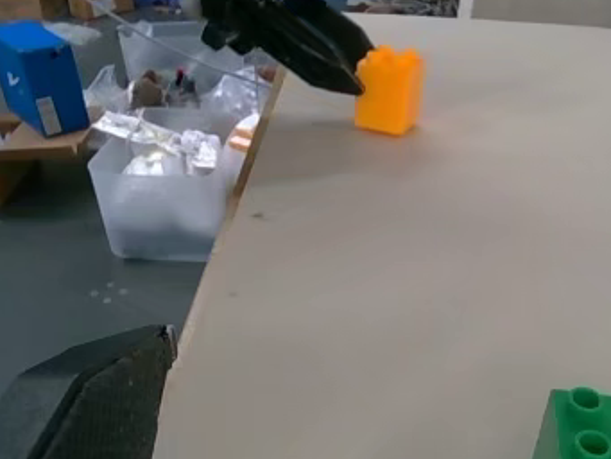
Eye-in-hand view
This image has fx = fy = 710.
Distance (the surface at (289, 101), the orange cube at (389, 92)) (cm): 8.1
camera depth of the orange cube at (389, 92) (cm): 41.1
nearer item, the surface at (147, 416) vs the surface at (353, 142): surface at (147, 416)
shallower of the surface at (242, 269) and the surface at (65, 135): surface at (242, 269)
